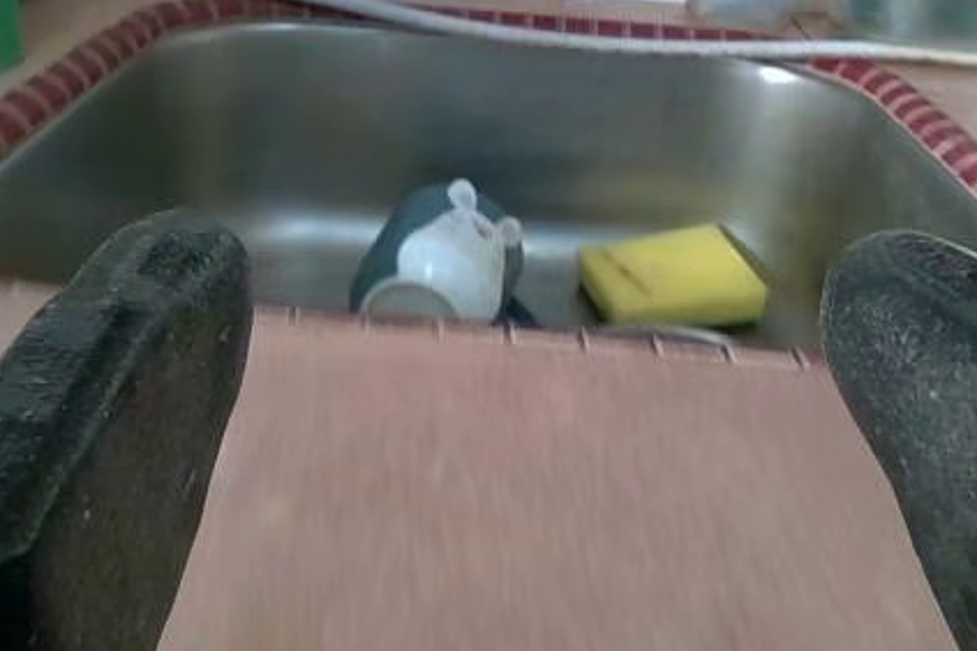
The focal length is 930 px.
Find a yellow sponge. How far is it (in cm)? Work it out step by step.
Location: (687, 275)
Opposite edges: (580, 274), (756, 274)
Span in pixels = 756 − 580 = 176 px
Real span ≈ 10.3 cm
Depth = focal length × real span / span in pixels = 930 × 10.3 / 176 = 54.4 cm
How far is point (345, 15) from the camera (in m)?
0.558
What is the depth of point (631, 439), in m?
0.215
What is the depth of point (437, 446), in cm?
20.9
